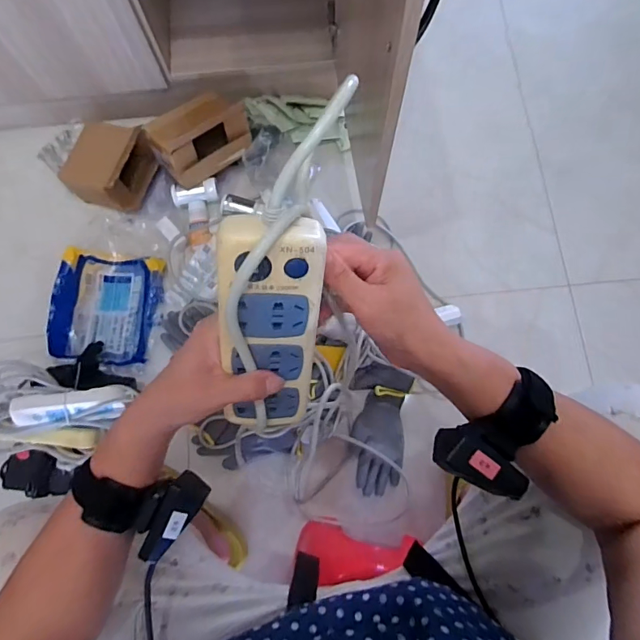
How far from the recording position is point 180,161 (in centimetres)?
91.2

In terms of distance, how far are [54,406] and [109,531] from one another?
1.601 feet

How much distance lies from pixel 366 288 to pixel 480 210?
0.844 metres

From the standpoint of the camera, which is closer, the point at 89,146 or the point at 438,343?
the point at 438,343

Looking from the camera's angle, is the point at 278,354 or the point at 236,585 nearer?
the point at 278,354

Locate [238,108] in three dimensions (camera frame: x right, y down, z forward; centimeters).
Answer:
(-17.1, -44.2, 94.6)

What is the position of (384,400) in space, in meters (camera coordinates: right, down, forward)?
(0.127, 0.158, 0.887)

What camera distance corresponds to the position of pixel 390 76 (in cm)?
51.4

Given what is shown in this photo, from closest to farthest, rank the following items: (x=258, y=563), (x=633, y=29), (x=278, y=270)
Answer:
(x=278, y=270) → (x=258, y=563) → (x=633, y=29)

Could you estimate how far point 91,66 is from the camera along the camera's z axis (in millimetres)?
898

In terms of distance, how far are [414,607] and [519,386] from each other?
0.187m

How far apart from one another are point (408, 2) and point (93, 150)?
2.659 feet

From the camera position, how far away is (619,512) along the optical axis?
32.1 centimetres

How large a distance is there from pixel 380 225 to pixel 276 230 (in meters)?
0.755

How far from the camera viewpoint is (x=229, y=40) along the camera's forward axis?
38.80 inches

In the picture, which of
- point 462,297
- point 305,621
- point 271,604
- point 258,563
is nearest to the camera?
point 305,621

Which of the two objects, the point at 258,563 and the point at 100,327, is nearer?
the point at 258,563

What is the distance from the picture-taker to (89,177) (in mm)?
998

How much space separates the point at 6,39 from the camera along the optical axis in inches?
32.23

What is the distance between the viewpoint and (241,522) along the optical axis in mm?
837

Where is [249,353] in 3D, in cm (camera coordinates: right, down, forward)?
(-5.0, 2.4, 31.8)

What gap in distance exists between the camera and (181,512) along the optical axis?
0.363 metres
